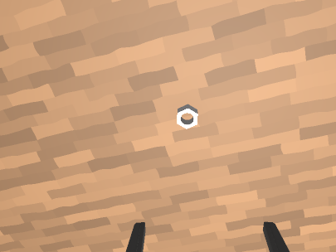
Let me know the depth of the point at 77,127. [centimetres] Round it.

About 44 centimetres from the camera.

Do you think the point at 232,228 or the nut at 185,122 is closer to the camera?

The closer one is the nut at 185,122.

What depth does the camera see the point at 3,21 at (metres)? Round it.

Looks like 0.37 metres.

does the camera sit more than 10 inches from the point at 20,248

Yes.

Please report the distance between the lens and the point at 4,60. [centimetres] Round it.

Roughly 40 centimetres from the viewpoint.

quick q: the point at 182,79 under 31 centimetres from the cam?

No.

